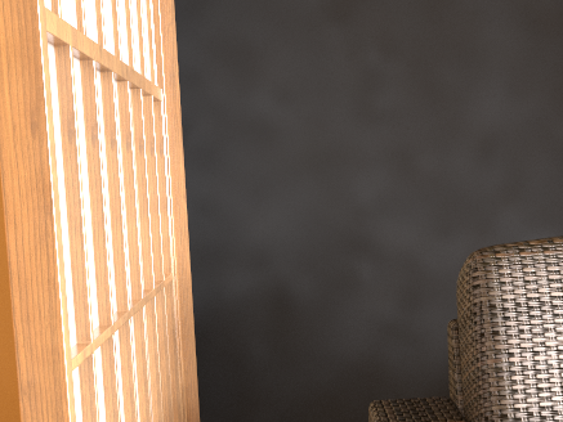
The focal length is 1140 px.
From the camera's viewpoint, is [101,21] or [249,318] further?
[249,318]

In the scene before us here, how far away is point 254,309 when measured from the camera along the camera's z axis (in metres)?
3.07

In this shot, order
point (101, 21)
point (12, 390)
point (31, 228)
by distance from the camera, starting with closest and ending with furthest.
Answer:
1. point (31, 228)
2. point (101, 21)
3. point (12, 390)

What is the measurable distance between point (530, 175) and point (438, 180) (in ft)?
0.82

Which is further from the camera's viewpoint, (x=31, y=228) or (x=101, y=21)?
(x=101, y=21)

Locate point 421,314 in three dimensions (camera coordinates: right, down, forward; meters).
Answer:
(0.38, 0.28, 3.07)

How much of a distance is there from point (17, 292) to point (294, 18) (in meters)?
2.18

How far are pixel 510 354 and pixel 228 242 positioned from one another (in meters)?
1.71

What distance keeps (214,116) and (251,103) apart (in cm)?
10

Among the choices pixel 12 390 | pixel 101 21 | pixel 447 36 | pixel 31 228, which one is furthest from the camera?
pixel 447 36

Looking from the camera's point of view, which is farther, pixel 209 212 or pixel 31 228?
pixel 209 212

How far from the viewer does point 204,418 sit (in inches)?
121

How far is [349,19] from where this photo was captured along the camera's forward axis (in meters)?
3.05

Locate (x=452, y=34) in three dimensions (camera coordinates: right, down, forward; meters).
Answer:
(0.45, -0.47, 3.05)

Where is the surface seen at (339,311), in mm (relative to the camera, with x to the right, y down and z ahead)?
(155, 272, 3070)

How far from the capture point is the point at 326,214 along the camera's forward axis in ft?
10.1

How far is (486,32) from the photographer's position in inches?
120

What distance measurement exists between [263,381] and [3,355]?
69 centimetres

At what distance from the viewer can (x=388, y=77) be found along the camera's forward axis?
3053 millimetres

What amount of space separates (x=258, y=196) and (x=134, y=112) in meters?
1.43

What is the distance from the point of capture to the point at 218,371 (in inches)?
121

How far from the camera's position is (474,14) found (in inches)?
120

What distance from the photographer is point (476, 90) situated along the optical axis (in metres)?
3.05
